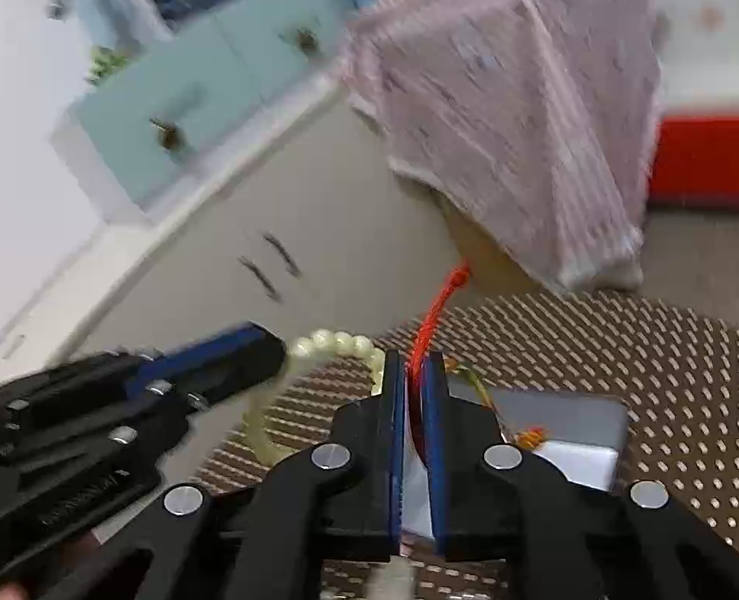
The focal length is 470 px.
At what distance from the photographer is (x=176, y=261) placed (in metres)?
0.79

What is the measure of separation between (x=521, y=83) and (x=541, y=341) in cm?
64.6

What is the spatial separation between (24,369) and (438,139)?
3.238 feet

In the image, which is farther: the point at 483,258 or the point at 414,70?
the point at 483,258

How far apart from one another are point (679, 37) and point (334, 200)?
3.805ft

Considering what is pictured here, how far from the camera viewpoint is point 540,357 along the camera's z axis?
1.070 feet

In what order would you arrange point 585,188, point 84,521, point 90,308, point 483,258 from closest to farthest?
point 84,521 → point 90,308 → point 585,188 → point 483,258

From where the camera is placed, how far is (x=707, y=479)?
202 millimetres

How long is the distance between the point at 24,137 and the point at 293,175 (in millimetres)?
730

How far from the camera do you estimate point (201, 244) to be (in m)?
0.82

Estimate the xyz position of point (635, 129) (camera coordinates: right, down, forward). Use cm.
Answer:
(66.3, -41.5, 98.8)

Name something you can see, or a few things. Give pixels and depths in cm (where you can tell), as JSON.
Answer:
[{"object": "grey box", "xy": [570, 432], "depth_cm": 21.1}, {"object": "red string bracelet", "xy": [438, 304]}]

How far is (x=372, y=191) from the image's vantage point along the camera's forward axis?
3.548ft

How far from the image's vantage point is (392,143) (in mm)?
1060

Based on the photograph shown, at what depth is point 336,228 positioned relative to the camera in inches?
40.34

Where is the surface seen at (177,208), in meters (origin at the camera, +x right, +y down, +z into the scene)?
(-0.373, -0.169, 0.846)

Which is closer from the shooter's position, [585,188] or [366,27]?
[585,188]

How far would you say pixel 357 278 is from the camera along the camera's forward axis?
43.06 inches
